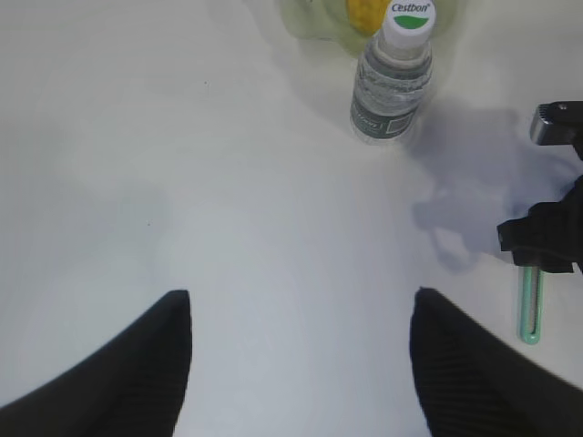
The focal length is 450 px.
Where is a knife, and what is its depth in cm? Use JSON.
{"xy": [530, 305], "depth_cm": 41.2}
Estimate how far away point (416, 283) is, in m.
0.424
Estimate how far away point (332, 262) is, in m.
0.435
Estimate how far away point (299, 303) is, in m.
0.429
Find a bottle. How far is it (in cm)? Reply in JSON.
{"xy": [392, 77], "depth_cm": 33.2}
